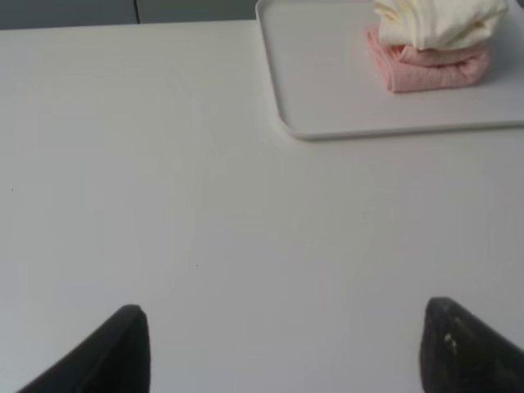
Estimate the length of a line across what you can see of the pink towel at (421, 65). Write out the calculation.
Physical size ≈ 12.9 cm
Opposite edges: (374, 57), (481, 76)
Size in pixels = √((481 − 374)² + (76 − 57)²) = 109 px
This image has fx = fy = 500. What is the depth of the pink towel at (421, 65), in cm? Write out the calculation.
Distance = focal length × physical size ÷ size in pixels = 500 × 12.9 ÷ 109 = 59.2 cm
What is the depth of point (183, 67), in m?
0.607
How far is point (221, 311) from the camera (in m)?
0.418
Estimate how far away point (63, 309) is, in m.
0.411
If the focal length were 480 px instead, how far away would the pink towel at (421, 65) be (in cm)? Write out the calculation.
Distance = focal length × physical size ÷ size in pixels = 480 × 12.9 ÷ 109 = 56.8 cm
